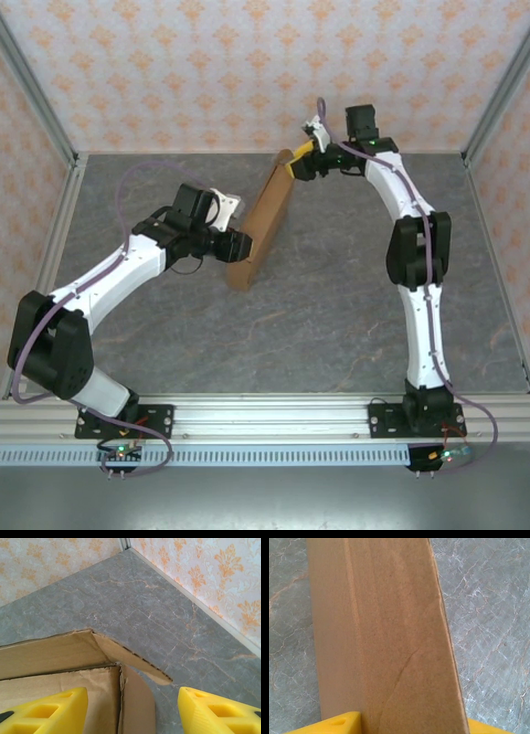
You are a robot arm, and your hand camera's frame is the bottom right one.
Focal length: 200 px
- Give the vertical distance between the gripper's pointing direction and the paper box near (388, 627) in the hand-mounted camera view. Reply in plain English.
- Move 4.7 centimetres up.
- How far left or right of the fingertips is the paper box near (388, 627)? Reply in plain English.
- 0.4 centimetres left, roughly.
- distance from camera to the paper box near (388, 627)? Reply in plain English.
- 7.3 centimetres.
